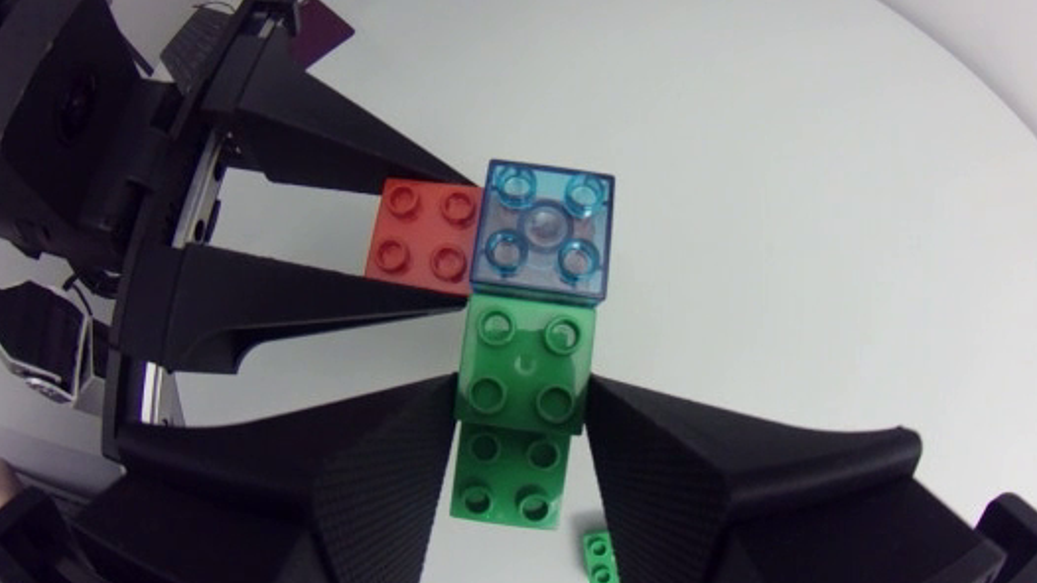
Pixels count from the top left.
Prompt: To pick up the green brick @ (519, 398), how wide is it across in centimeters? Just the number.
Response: 2.9

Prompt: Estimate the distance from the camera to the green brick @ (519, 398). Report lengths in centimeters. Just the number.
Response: 9.9

